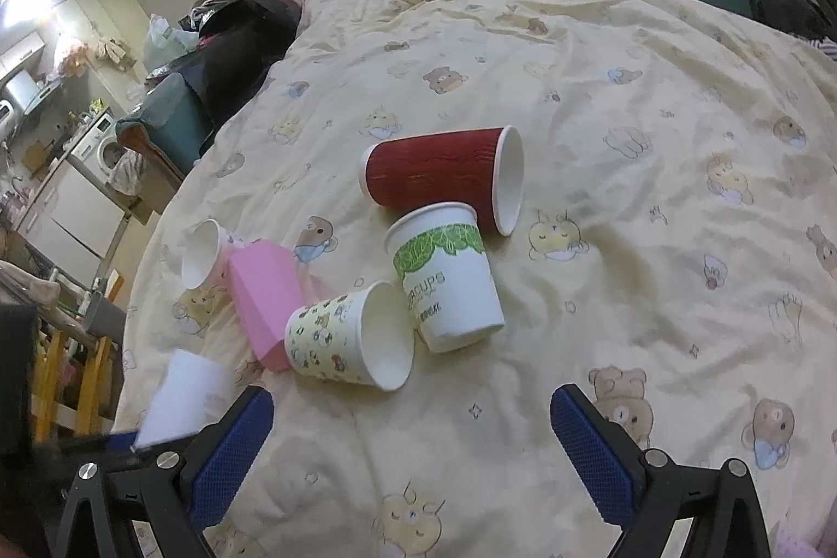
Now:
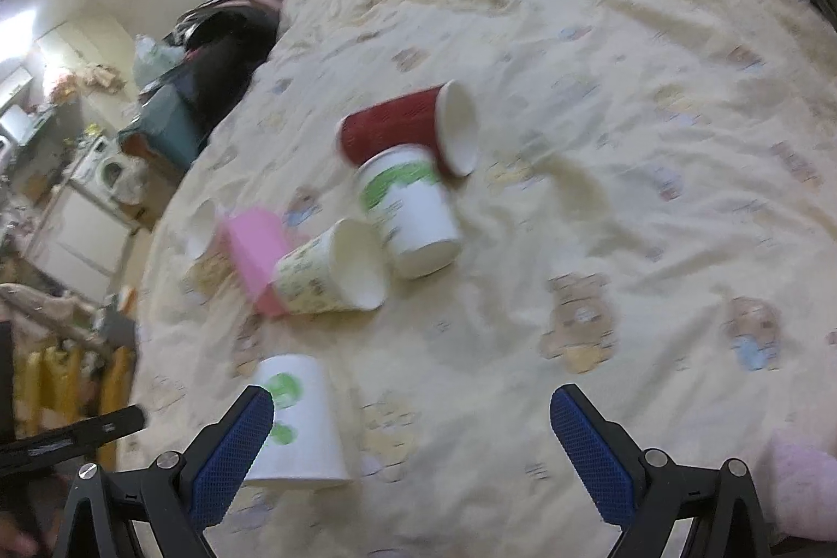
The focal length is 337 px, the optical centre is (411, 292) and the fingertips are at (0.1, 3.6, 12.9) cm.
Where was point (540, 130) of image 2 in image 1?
[589, 191]
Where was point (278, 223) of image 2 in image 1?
[289, 260]
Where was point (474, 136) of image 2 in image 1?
[519, 188]
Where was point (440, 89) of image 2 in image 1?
[497, 137]
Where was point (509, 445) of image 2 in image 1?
[533, 540]
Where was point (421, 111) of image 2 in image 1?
[472, 159]
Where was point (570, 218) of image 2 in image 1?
[614, 299]
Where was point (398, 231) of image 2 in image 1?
[439, 308]
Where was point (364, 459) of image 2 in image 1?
[382, 547]
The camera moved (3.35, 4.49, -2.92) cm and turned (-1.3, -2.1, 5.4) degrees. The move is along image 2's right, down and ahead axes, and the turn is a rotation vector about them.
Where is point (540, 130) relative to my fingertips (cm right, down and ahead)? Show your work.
Match in image 1: (589, 191)
Lens distortion: too large to triangulate
Estimated depth ≈ 27.5 cm
Right of the camera ≈ 12.2 cm
Down from the camera ≈ -15.3 cm
From the fingertips = (right, down, depth) - fingertips = (12.2, -15.3, 27.5) - (0.1, 3.6, 12.9) = (12.1, -18.9, 14.6) cm
Would closing now pinch that exact spot? no
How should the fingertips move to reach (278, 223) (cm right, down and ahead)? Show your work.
Match in image 1: (289, 260)
Lens distortion: too large to triangulate
Estimated depth ≈ 30.9 cm
Right of the camera ≈ -13.1 cm
Down from the camera ≈ -6.9 cm
From the fingertips = (right, down, depth) - fingertips = (-13.1, -6.9, 30.9) - (0.1, 3.6, 12.9) = (-13.2, -10.5, 18.0) cm
Would closing now pinch that exact spot? no
